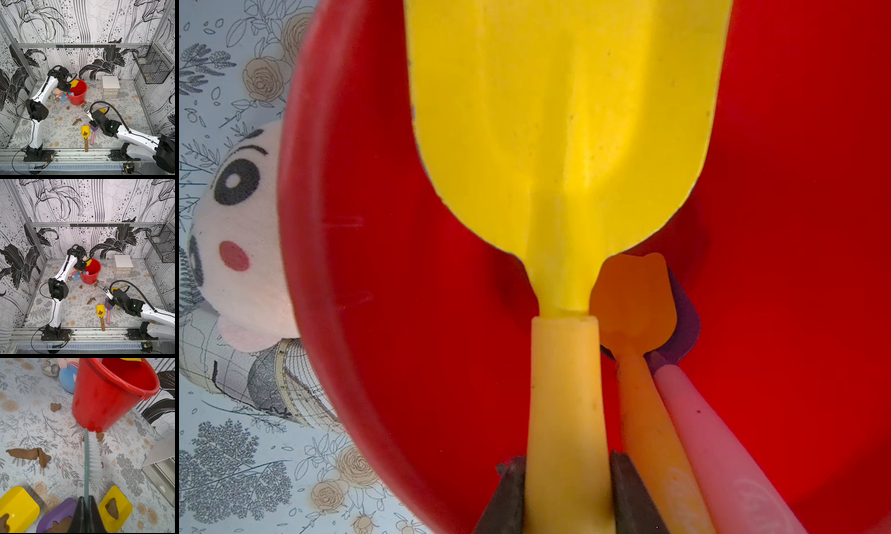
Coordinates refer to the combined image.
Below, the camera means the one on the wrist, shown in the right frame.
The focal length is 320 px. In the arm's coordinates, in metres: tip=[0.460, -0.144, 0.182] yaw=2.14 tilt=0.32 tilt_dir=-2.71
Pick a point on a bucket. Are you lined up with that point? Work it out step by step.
Bucket: pixel (847, 220)
Going straight down, the gripper lands at: (556, 318)
Error right in the image ≈ 0.123 m
Error up in the image ≈ 0.068 m
Image right, in the arm's axes = (cos(yaw), sin(yaw)) = (cos(2.14), sin(2.14)) = (-0.539, 0.842)
Image up, in the arm's axes = (-sin(yaw), cos(yaw)) = (-0.842, -0.539)
Move = error right * image right + error up * image up = 0.123 * (-0.539, 0.842) + 0.068 * (-0.842, -0.539) = (-0.124, 0.067) m
New position = tip + move = (0.460, -0.144) + (-0.124, 0.067) = (0.336, -0.077) m
Distance to move = sqrt((-0.124)^2 + 0.067^2) = 0.141 m
Lined up (within 0.02 m)? 0.141 >= 0.02, so no
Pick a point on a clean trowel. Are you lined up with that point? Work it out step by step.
Clean trowel: pixel (562, 122)
Going straight down, the gripper lands at: (556, 318)
Error right in the image ≈ 0.000 m
Error up in the image ≈ 0.093 m
Image right, in the arm's axes = (cos(yaw), sin(yaw)) = (cos(2.14), sin(2.14)) = (-0.539, 0.842)
Image up, in the arm's axes = (-sin(yaw), cos(yaw)) = (-0.842, -0.539)
Move = error right * image right + error up * image up = 0.000 * (-0.539, 0.842) + 0.093 * (-0.842, -0.539) = (-0.078, -0.050) m
New position = tip + move = (0.460, -0.144) + (-0.078, -0.050) = (0.382, -0.194) m
Distance to move = sqrt((-0.078)^2 + (-0.050)^2) = 0.093 m
Lined up (within 0.02 m)? 0.093 >= 0.02, so no
